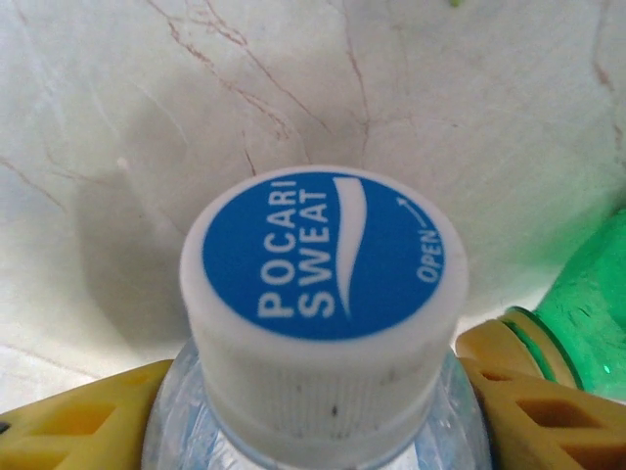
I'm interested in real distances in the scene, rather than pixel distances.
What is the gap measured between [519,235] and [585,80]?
1.87 inches

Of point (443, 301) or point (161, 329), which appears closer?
point (443, 301)

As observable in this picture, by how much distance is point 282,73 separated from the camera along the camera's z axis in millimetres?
63

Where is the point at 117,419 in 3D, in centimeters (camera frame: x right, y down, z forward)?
(-3.2, 3.1, 6.4)

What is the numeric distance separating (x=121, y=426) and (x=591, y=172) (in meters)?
0.127

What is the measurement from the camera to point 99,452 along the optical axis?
5.6cm

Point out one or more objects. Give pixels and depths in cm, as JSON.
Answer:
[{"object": "blue-and-white cap", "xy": [323, 255], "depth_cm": 5.5}, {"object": "green bottle", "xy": [592, 313], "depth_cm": 10.2}]

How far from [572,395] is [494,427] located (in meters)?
0.016

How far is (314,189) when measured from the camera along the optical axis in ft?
0.212

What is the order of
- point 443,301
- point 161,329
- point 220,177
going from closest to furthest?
point 443,301, point 220,177, point 161,329

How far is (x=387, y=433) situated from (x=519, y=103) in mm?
71

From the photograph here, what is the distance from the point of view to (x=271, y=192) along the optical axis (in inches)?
2.54

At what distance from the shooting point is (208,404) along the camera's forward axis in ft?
0.205

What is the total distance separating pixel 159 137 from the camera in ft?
0.209

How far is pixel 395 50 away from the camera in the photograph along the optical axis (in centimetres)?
6.6

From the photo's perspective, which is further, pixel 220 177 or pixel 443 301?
pixel 220 177

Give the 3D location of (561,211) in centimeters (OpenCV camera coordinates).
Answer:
(7.6, -0.7, 11.4)

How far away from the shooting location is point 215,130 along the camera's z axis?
6.6 cm
